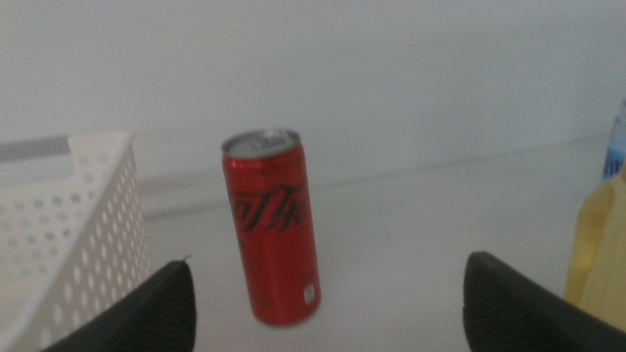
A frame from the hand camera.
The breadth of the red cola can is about 55 mm.
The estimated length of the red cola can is 153 mm.
